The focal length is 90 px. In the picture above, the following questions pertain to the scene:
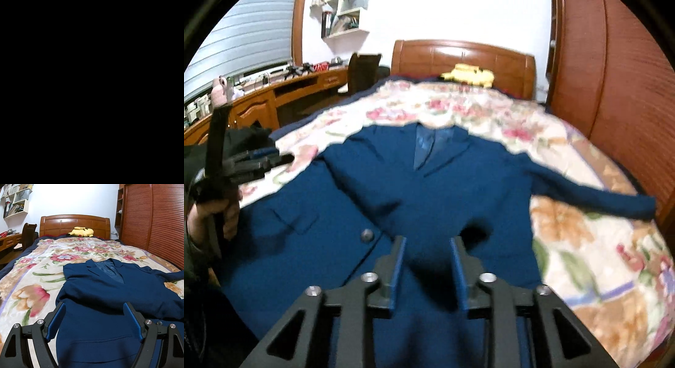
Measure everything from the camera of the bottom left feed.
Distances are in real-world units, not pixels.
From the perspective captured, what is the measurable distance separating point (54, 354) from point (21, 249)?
1428mm

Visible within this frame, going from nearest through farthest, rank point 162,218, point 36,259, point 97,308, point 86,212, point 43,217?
point 97,308, point 36,259, point 162,218, point 43,217, point 86,212

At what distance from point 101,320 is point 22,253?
949 millimetres

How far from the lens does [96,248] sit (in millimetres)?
916

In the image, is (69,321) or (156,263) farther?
(156,263)

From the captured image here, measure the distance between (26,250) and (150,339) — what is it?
1122 millimetres

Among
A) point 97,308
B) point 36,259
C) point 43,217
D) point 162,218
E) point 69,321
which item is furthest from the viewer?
point 43,217

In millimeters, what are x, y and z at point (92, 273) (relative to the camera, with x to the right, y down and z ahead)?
(3, -10, 403)

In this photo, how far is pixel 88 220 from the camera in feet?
5.018

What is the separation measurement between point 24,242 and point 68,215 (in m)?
0.989

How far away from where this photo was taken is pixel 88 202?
140.7 cm

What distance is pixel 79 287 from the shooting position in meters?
0.263

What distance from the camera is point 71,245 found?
3.283ft

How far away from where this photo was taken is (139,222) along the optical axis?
3.374 feet

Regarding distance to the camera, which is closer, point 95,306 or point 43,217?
point 95,306

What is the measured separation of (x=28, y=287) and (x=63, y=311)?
0.263m

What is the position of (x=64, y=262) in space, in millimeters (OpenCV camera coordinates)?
(-156, -74, 499)

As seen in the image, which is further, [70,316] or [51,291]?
[51,291]

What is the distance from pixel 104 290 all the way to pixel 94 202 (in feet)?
6.331

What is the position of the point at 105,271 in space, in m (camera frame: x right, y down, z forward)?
(0.061, -0.022, 0.433)

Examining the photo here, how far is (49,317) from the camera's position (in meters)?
0.075

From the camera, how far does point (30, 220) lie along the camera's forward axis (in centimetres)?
125.5

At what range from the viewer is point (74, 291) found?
0.250 metres
